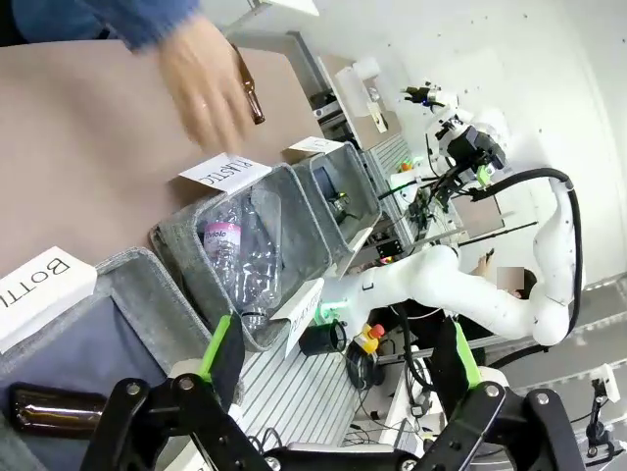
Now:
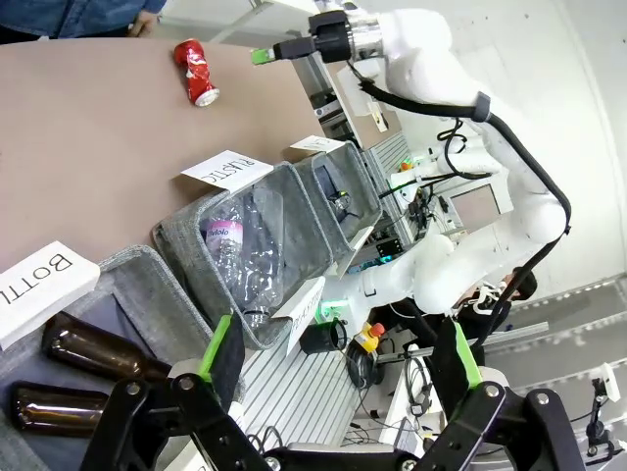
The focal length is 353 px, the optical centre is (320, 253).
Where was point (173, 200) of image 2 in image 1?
[170, 202]
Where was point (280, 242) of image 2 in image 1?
[278, 244]
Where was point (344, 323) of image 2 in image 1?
[343, 324]
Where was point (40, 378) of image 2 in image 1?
[39, 379]
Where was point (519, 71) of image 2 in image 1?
[519, 71]
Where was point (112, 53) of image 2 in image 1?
[109, 56]
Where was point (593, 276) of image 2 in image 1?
[593, 276]
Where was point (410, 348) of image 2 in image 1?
[411, 349]
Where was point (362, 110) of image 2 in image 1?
[362, 111]
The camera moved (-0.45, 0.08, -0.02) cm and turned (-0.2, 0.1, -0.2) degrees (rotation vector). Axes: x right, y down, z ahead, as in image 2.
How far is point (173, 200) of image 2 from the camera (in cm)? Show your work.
Match in image 1: (170, 202)
Lens distortion: too large to triangulate
Estimated depth ≈ 50.1 cm
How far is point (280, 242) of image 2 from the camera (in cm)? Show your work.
Match in image 1: (278, 244)
Lens distortion: small
Corrected for the turn = (278, 244) rotated by (0.2, -0.1, 0.2) degrees = (277, 243)
Disparity in x = 277 − 280 = -3 px, too small to triangulate
Estimated depth ≈ 68.0 cm
